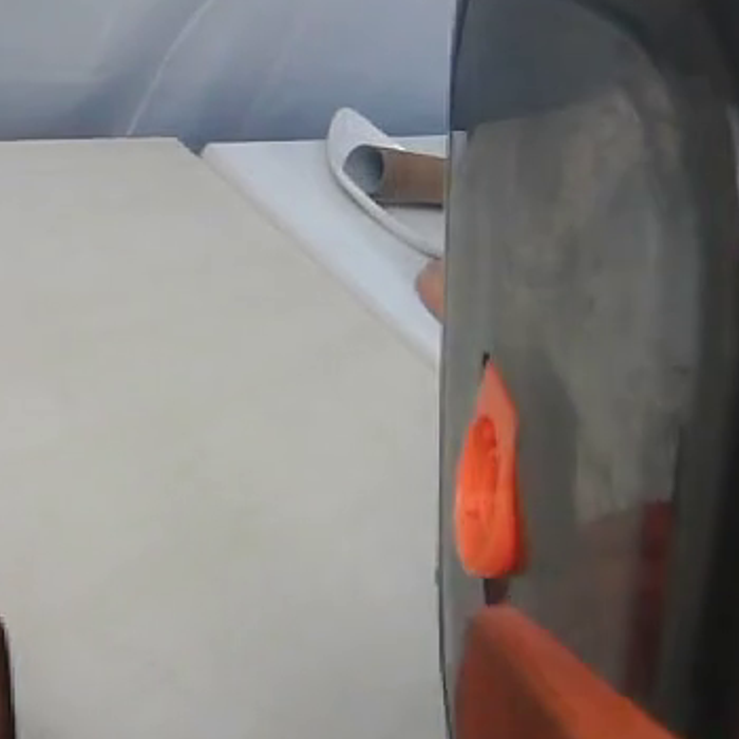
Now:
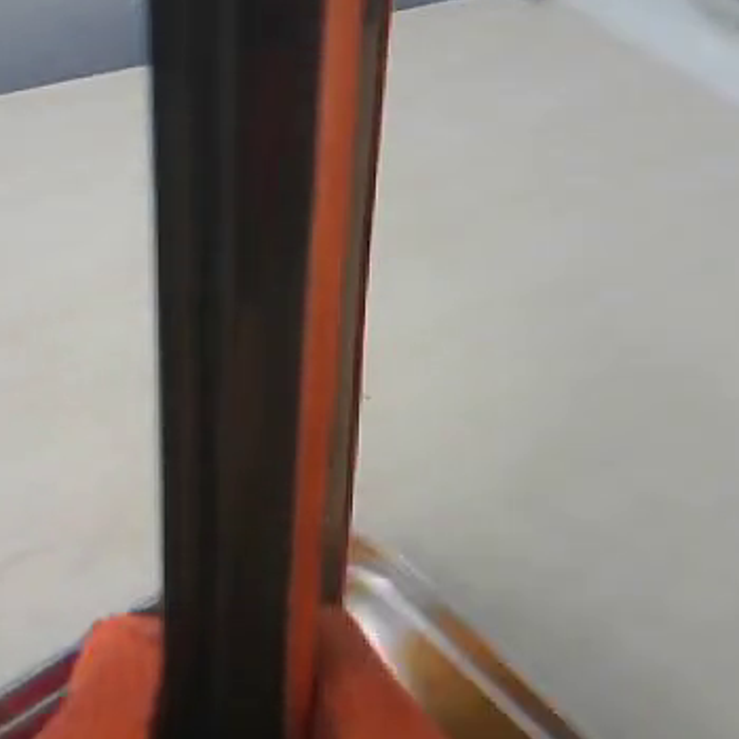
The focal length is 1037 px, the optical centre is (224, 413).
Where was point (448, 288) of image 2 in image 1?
[79, 408]
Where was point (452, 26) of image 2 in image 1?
[113, 163]
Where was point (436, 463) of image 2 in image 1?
[43, 579]
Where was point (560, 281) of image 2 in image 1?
[182, 413]
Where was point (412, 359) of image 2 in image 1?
[34, 474]
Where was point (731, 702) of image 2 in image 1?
out of view
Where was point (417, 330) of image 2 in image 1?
[42, 446]
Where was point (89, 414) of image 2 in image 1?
out of view
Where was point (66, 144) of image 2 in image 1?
out of view
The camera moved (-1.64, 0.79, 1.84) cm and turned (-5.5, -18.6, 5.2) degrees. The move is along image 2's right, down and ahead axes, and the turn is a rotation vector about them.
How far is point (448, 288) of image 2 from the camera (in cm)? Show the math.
Match in image 1: (79, 408)
Lens distortion: small
With the camera's turn undone = (79, 408) rotated by (5.5, 18.6, -5.2) degrees = (414, 305)
Disparity in x = 414 - 448 = -34 px
Pixels from centre = 414 - 224 = 190 px
Depth = (focal length * move right - pixels from centre * move ahead) / disparity = (1037 * (-1.64) - 190 * 1.84) / (-34) = (-1700.68 - 349.6) / (-34) = -2050.28 / (-34) = 60.3 cm
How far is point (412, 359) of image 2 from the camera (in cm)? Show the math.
Match in image 1: (34, 474)
Lens distortion: small
With the camera's turn undone = (34, 474) rotated by (5.5, 18.6, -5.2) degrees = (375, 375)
Disparity in x = 375 - 412 = -37 px
Pixels from centre = 375 - 224 = 151 px
Depth = (focal length * move right - pixels from centre * move ahead) / disparity = (1037 * (-1.64) - 151 * 1.84) / (-37) = (-1700.68 - 277.84) / (-37) = -1978.52 / (-37) = 53.5 cm
